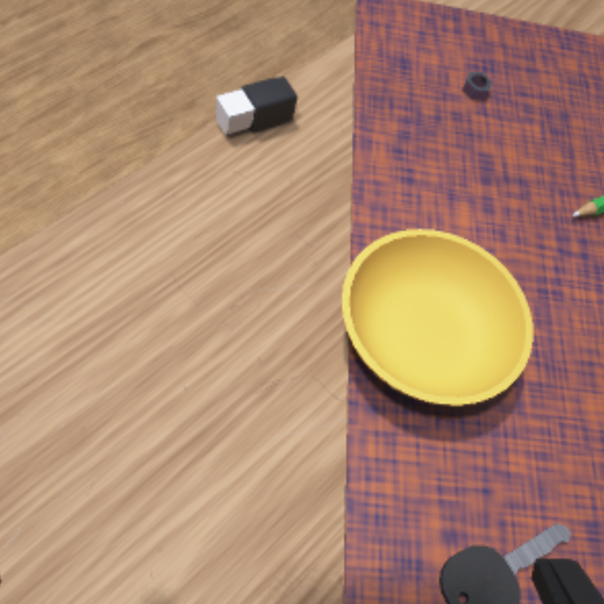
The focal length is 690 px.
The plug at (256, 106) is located 0.244 m from the end effector's fingertips.
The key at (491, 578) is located 0.156 m from the end effector's fingertips.
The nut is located 0.320 m from the end effector's fingertips.
